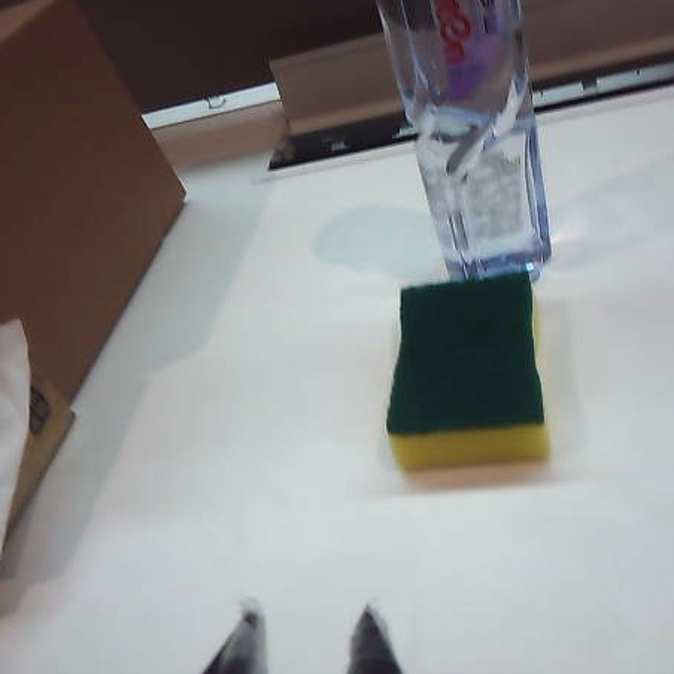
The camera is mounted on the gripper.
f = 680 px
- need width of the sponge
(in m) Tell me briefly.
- roughly 0.066 m
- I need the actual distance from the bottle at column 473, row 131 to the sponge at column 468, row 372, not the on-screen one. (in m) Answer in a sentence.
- That's roughly 0.114 m.
